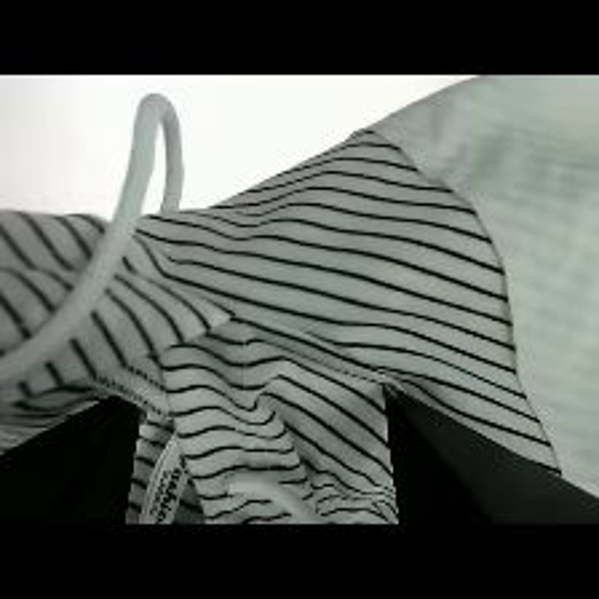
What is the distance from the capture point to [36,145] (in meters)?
0.181

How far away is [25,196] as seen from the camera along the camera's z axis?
0.184 m

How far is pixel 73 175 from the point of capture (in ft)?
0.599

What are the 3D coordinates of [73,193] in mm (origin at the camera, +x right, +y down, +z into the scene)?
(-56, -41, 184)

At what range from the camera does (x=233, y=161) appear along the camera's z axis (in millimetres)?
176

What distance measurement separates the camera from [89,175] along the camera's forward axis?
0.183 meters

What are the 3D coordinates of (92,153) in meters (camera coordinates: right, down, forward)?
(-0.049, -0.053, 0.181)

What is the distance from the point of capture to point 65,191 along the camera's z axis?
18.4 cm

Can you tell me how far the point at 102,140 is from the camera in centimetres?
18.0

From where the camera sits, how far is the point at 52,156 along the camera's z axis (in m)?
0.181

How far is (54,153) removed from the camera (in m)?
0.181
